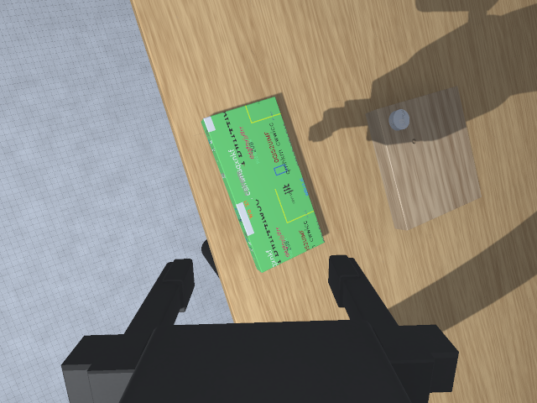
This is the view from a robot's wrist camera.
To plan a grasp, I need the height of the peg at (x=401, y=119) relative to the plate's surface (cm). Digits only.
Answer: 0.8
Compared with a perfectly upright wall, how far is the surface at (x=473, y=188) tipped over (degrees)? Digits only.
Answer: 90
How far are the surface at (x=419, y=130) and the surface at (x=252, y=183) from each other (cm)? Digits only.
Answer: 23.9
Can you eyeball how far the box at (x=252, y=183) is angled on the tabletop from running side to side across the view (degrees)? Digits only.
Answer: 69
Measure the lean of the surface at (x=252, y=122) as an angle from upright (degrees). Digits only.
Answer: 90
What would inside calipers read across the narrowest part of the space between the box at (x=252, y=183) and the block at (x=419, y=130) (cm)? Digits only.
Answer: 11.7
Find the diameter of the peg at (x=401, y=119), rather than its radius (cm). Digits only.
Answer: 2.5
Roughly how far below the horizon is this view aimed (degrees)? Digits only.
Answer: 71
